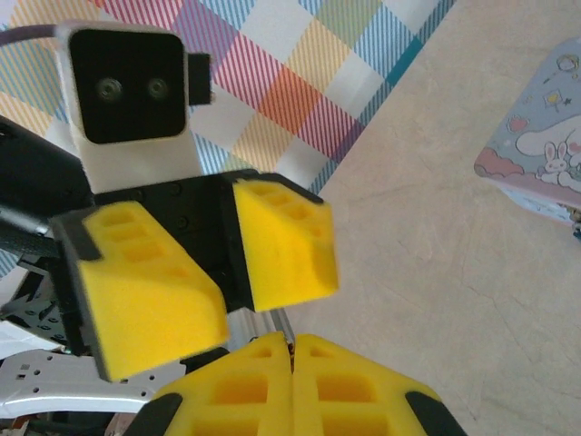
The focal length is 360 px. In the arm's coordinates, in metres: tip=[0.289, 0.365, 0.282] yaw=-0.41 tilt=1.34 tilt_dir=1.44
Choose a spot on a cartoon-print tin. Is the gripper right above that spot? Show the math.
Cartoon-print tin: at (536, 154)
Spot straight below the gripper: (291, 353)
Error right in the picture ≈ 0.065 m
Error up in the picture ≈ 0.181 m
Picture right, in the arm's axes = (cos(yaw), sin(yaw)) = (cos(-0.41), sin(-0.41)) = (0.917, -0.399)
Picture up, in the arm's axes = (-sin(yaw), cos(yaw)) = (0.399, 0.917)
Move = error right * picture right + error up * picture up = 0.065 * (0.917, -0.399) + 0.181 * (0.399, 0.917) = (0.132, 0.140) m
New position = tip + move = (0.289, 0.365) + (0.132, 0.140) = (0.421, 0.505) m
Distance to move = sqrt(0.132^2 + 0.140^2) = 0.192 m
Lined up (within 0.02 m)? 0.192 >= 0.02, so no
